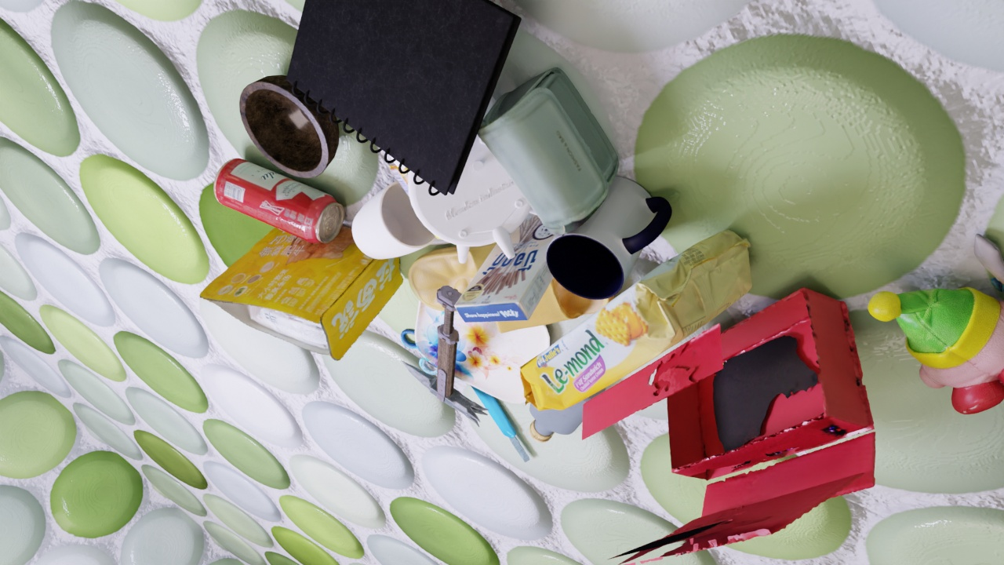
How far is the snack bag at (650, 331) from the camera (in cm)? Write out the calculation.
Edges: (526, 401), (748, 249)
Actual span: about 26.7 cm
Span in the image = sqrt((748 - 526)^2 + (401 - 249)^2) = 269 px
Focal length: about 720 px
Distance = focal length * actual span / span in the image = 720 * 26.7 / 269 = 71.5 cm
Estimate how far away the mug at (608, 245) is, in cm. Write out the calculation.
Edges: (640, 185), (568, 291)
Actual span: about 12.2 cm
Span in the image = sqrt((640 - 568)^2 + (291 - 185)^2) = 128 px
Distance = focal length * actual span / span in the image = 720 * 12.2 / 128 = 68.6 cm
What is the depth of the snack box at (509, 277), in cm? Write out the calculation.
Edges: (535, 216), (464, 321)
Actual span: about 13.0 cm
Span in the image = sqrt((535 - 464)^2 + (321 - 216)^2) = 127 px
Distance = focal length * actual span / span in the image = 720 * 13.0 / 127 = 73.7 cm
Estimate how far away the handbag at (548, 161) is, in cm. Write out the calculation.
Edges: (509, 91), (595, 210)
Actual span: about 13.3 cm
Span in the image = sqrt((595 - 509)^2 + (210 - 91)^2) = 147 px
Distance = focal length * actual span / span in the image = 720 * 13.3 / 147 = 65.1 cm
